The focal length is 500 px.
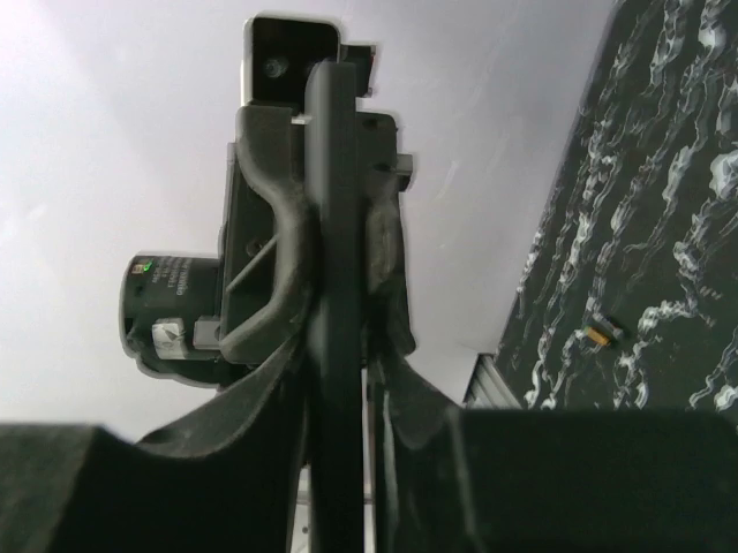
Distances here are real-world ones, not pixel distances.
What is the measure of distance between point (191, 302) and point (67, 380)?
0.611 m

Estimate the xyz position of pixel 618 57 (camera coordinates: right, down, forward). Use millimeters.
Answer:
(297, -261, 595)

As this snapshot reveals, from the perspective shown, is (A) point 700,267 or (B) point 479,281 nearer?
(A) point 700,267

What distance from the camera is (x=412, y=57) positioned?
0.627 meters

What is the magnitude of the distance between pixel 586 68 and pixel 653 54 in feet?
0.427

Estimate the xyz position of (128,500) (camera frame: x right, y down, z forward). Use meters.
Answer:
(-0.021, 0.020, 0.043)

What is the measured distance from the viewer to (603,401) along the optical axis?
0.538m

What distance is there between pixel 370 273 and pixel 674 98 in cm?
53.1

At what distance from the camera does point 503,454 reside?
0.034 meters

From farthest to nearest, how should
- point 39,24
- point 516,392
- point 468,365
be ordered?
point 468,365 → point 516,392 → point 39,24

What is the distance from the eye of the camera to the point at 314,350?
4.47 inches

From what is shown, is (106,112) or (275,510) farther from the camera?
(106,112)

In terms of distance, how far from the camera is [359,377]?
0.107 metres

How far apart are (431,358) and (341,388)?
0.714 m

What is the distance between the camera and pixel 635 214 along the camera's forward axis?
20.97 inches

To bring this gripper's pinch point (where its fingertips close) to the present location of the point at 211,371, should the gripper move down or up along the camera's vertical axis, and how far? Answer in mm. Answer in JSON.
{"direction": "down", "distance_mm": 33}

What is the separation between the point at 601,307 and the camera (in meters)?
0.564

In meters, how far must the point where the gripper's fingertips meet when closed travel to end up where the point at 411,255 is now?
0.588

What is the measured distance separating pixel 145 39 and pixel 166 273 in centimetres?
45.5

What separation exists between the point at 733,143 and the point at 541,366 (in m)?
0.337

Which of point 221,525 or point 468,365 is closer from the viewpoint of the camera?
point 221,525

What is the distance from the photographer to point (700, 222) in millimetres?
453

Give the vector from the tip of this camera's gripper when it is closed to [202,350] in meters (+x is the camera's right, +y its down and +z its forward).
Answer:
(-0.076, 0.019, 0.106)

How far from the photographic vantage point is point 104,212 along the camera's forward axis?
64.3 cm

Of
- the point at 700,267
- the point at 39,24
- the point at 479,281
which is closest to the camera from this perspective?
the point at 700,267

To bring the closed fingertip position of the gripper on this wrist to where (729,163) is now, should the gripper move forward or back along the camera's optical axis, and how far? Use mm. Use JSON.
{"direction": "forward", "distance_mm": 285}

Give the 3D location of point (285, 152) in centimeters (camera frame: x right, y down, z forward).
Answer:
(-3.0, -4.4, 18.0)
